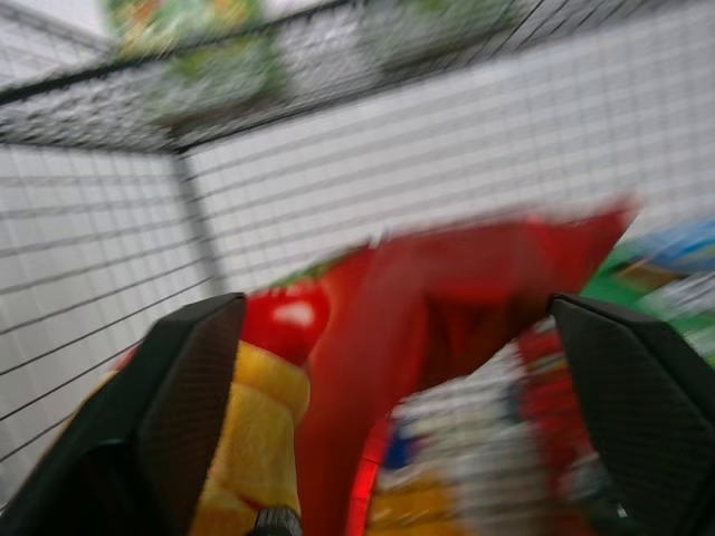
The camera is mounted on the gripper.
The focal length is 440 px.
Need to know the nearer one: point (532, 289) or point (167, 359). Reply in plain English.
Point (167, 359), I think.
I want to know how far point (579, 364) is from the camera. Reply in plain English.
It's about 0.093 m away.
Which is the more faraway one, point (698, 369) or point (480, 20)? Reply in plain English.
Point (480, 20) lies farther out.
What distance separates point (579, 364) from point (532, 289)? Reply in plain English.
It comes to 0.022 m.
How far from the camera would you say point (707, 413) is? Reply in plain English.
0.060 m, roughly.
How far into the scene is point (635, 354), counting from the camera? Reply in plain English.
Its depth is about 0.074 m.
